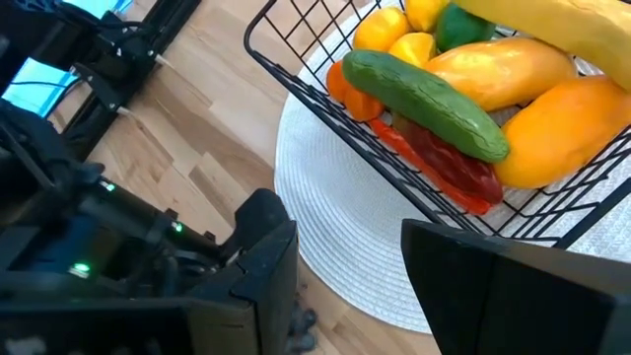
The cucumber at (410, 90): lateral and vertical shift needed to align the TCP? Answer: 5.9 cm right and 3.3 cm up should do it.
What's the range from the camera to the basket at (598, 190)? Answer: About 24.5 cm.
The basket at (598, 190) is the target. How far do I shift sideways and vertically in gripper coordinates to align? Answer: To line the gripper up with the basket at (598, 190) in its own frame, it should move 20.4 cm right and 4.0 cm down.
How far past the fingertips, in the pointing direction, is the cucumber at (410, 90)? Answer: The cucumber at (410, 90): 16.4 cm.
